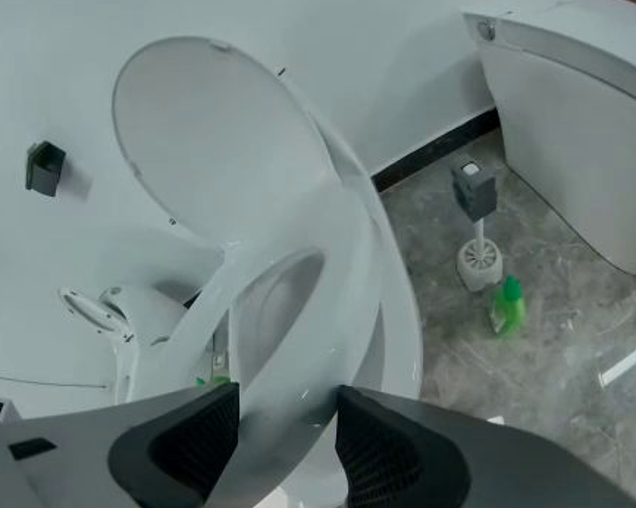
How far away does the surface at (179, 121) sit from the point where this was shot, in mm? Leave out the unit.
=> 320
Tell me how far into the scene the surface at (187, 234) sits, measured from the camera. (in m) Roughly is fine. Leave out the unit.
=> 0.88
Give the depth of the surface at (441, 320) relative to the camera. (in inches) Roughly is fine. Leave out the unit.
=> 22
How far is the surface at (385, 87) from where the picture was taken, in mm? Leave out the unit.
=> 592
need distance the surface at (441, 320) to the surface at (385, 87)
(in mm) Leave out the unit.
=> 685
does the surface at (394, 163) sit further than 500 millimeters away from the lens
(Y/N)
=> Y
